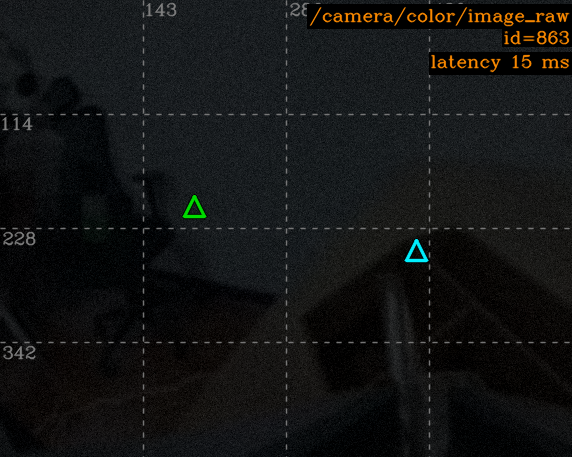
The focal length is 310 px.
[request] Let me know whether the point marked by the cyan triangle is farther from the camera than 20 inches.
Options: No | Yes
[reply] No
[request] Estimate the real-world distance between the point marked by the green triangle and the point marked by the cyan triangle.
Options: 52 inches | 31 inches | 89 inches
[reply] 52 inches
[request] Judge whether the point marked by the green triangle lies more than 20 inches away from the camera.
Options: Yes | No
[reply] Yes
